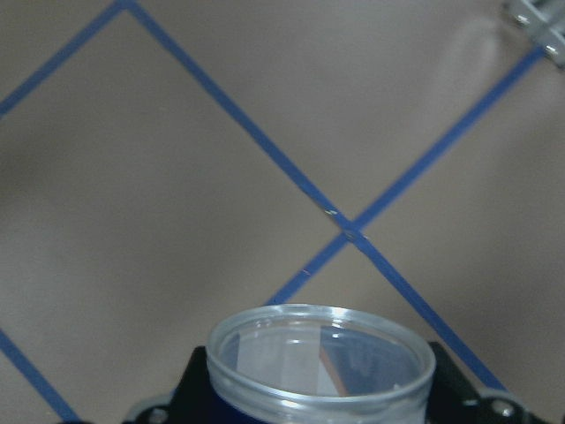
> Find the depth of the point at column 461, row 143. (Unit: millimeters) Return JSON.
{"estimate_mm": 326}
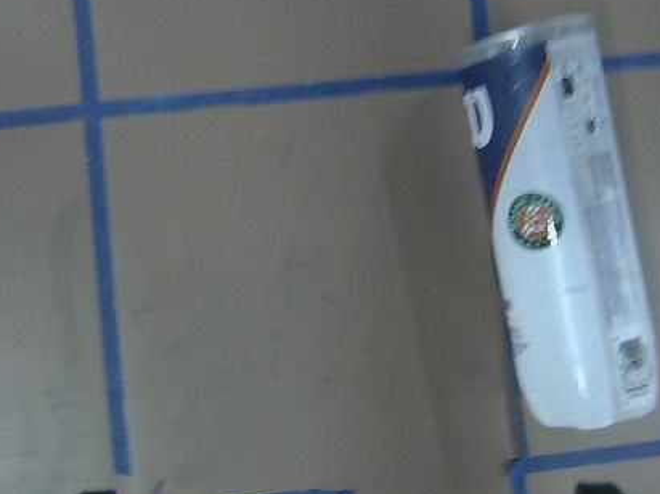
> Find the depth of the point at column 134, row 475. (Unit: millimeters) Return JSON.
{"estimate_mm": 435}
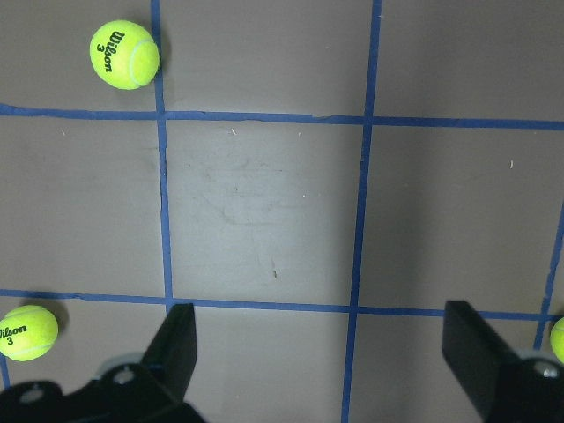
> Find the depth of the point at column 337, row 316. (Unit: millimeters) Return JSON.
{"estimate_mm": 540}
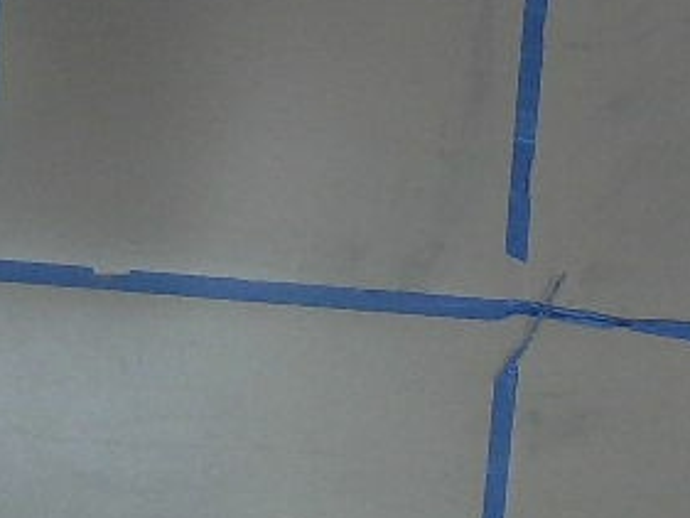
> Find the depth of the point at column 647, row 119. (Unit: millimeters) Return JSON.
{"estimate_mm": 496}
